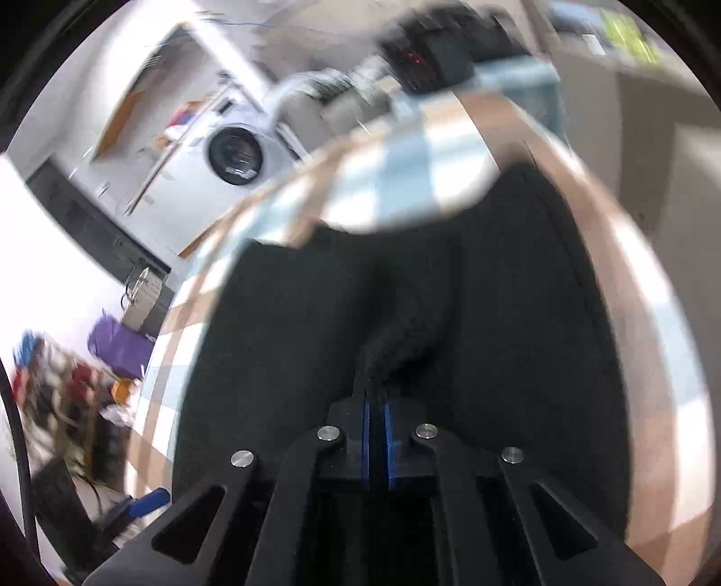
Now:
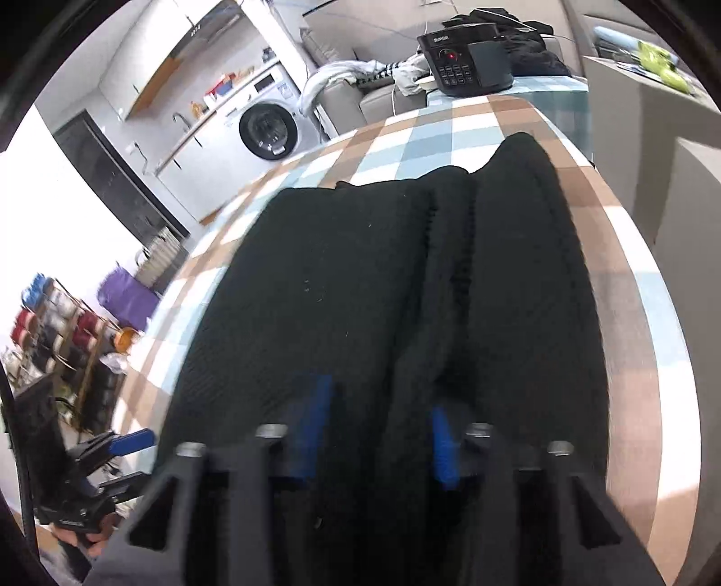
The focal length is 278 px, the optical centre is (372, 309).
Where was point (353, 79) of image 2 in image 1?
[311, 90]
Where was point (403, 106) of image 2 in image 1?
[365, 112]
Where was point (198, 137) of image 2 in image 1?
[167, 169]
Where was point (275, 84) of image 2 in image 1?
[236, 107]
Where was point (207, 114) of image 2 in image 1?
[173, 145]
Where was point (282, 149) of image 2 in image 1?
[250, 172]
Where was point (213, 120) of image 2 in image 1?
[179, 150]
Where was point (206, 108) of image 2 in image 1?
[171, 140]
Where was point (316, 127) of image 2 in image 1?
[281, 145]
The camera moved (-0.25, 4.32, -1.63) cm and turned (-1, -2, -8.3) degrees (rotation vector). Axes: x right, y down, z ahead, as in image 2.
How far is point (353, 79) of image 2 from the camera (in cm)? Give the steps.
Same point in image 1: (311, 90)
Lens distortion: too large to triangulate
Depth ≈ 129.9 cm
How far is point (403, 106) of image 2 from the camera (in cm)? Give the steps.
Same point in image 1: (365, 112)
Lens distortion: too large to triangulate
Depth ≈ 129.8 cm
